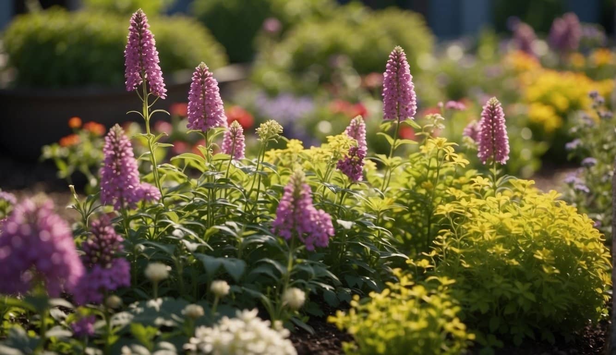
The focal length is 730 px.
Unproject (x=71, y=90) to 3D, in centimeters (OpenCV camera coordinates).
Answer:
(-246, -91, 762)

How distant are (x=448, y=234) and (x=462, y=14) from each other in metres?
14.6

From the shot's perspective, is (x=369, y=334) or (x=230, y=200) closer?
(x=369, y=334)

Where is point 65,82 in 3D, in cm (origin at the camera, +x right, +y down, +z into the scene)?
(-259, -102, 784)

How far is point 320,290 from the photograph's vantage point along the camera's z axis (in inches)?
135

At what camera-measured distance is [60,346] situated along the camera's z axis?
2748 millimetres

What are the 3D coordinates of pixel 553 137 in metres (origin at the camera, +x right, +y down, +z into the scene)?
(2.59, -0.43, 7.71)

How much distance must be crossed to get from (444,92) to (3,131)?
5.28 meters

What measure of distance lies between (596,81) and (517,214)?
282 inches

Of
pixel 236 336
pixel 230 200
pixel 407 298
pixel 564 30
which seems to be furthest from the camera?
pixel 564 30

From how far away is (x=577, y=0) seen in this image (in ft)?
59.8

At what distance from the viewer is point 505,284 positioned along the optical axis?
3.03 m

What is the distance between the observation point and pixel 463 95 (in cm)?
943

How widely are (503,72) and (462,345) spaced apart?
7654mm

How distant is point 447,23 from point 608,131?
13.0 metres

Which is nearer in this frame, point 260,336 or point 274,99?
point 260,336

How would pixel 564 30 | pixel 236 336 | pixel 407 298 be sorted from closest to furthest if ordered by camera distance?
1. pixel 236 336
2. pixel 407 298
3. pixel 564 30

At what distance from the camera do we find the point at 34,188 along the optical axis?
6.74 m

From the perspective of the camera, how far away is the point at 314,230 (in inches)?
107

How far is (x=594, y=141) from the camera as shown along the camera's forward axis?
5.05 m

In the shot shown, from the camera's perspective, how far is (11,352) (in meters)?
2.33

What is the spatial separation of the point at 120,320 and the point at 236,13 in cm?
947

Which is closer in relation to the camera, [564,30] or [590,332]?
[590,332]
